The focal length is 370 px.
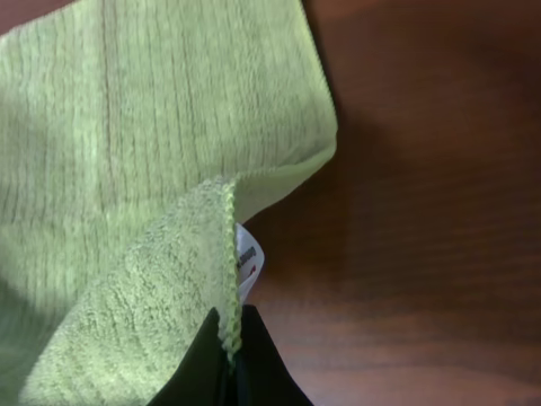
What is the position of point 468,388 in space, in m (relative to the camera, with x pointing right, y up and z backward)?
(0.075, -0.071, -0.148)

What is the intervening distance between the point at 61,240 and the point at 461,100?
0.221 meters

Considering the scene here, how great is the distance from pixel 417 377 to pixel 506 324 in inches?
1.55

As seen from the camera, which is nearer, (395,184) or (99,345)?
(99,345)

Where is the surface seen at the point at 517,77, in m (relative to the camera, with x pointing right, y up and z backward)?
(0.106, 0.054, -0.168)

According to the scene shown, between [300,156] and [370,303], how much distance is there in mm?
75

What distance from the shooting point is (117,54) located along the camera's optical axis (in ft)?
0.729

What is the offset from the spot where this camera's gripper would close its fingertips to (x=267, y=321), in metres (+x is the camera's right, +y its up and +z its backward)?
(0.009, -0.020, -0.075)

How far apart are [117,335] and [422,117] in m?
0.165

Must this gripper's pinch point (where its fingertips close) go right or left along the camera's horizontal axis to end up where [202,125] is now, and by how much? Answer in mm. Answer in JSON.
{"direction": "left", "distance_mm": 27}

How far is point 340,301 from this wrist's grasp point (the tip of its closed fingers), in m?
0.081

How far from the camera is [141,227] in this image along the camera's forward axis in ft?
0.632

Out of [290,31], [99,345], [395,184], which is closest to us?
[99,345]

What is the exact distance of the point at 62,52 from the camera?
23.3 cm

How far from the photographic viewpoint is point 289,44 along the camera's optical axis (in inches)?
7.71

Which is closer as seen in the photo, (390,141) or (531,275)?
(531,275)

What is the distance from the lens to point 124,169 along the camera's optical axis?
203 mm

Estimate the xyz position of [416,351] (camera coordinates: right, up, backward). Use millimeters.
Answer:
(59, -60, -154)

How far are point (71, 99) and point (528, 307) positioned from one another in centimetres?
26.1

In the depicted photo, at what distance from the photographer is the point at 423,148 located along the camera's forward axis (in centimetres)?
17.0

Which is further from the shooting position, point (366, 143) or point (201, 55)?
point (201, 55)

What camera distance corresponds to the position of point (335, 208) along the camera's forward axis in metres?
0.173

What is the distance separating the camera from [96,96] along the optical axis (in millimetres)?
219

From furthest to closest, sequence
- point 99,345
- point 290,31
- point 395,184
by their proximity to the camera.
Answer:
point 290,31, point 395,184, point 99,345

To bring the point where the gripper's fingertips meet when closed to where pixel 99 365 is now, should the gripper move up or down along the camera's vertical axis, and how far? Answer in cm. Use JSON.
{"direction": "down", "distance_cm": 3.6}

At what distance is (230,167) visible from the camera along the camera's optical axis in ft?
0.621

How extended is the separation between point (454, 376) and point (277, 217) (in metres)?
0.095
